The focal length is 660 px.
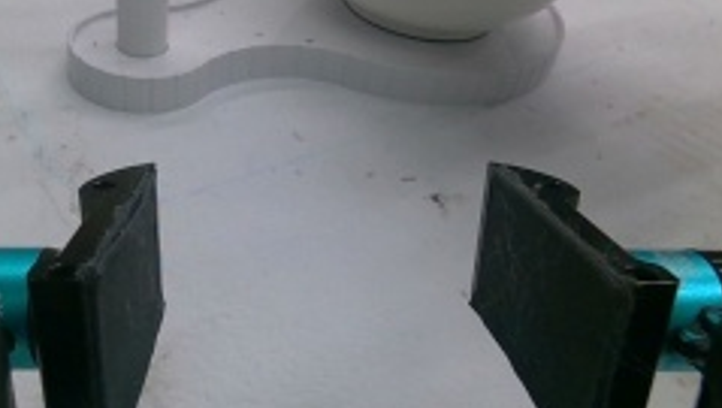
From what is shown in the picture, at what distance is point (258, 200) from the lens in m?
0.222

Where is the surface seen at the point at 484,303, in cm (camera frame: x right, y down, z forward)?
(2.1, 1.7, 11.8)

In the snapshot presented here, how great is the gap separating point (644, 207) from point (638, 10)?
201 millimetres

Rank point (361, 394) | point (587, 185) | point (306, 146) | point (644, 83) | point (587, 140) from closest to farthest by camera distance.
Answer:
1. point (361, 394)
2. point (306, 146)
3. point (587, 185)
4. point (587, 140)
5. point (644, 83)

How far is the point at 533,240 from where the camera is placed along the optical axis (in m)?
0.097

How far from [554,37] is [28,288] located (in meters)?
0.313

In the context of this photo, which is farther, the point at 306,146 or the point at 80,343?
the point at 306,146

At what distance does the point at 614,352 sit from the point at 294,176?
0.546ft

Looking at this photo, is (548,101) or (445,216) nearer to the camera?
(445,216)

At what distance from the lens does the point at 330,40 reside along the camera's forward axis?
289mm

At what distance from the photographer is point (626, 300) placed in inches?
3.09

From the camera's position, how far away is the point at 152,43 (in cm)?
24.8

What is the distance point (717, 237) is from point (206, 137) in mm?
194

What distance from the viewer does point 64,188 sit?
20.5cm

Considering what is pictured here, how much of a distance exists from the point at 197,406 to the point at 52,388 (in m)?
0.093

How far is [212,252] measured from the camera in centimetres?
20.0

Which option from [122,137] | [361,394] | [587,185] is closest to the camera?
[361,394]

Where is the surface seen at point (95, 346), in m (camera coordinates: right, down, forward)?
(-0.031, 0.017, 0.073)

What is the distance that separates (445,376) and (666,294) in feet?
0.379

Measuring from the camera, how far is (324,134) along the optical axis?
0.259 meters

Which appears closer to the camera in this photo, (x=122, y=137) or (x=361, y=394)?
(x=361, y=394)

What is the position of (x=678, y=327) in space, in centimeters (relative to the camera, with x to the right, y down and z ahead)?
(3.7, 1.5, 8.4)

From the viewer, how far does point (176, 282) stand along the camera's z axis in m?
0.188
